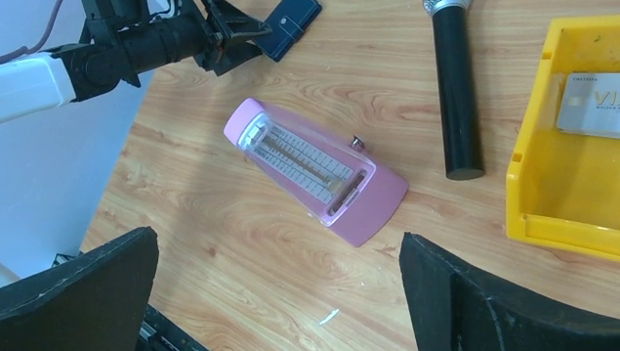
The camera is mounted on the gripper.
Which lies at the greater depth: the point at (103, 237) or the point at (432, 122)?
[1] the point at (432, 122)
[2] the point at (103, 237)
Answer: 2
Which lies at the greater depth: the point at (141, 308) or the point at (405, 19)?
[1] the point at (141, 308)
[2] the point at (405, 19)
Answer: 2
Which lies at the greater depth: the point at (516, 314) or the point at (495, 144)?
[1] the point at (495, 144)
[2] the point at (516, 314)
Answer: 1
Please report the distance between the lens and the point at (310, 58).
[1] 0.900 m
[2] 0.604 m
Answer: 2
